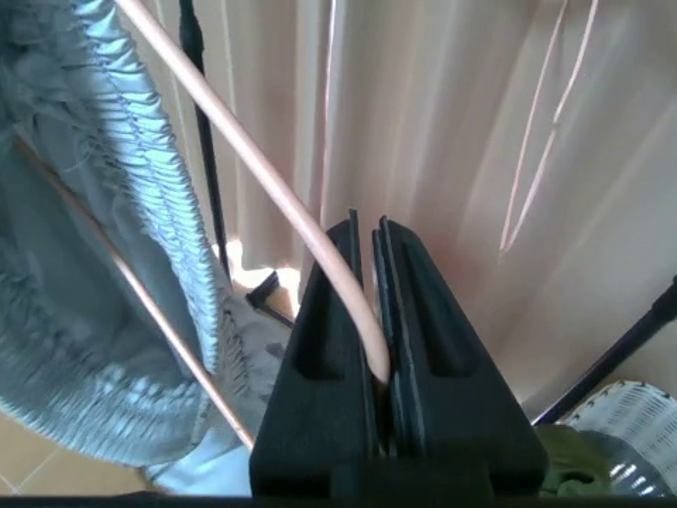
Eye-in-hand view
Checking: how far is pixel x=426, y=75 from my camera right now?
686 millimeters

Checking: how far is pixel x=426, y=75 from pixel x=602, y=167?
287 millimeters

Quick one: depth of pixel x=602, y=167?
662 millimeters

